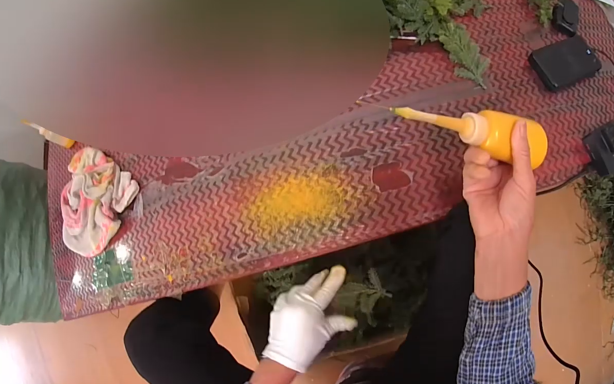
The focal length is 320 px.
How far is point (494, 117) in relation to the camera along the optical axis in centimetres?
25.9

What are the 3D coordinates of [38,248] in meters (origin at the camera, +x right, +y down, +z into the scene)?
(-0.870, 0.141, 0.735)

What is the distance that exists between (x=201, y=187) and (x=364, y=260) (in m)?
0.33

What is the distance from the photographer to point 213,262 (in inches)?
18.45

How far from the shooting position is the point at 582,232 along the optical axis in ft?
2.12

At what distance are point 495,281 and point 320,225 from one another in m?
0.25

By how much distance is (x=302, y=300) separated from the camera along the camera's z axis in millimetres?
392

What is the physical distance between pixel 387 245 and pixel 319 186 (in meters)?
0.22

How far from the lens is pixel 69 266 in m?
0.56

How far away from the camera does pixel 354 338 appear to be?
0.58m

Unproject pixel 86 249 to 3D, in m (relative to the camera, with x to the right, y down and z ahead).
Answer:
(-0.467, 0.103, 0.542)

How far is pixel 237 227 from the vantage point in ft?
1.54

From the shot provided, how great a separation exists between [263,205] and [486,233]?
311 mm

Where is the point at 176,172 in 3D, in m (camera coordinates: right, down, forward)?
(-0.225, -0.039, 0.515)

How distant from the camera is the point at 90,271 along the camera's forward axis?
1.777ft

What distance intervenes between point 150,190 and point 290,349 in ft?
1.22

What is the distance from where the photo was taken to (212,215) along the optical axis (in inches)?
19.02
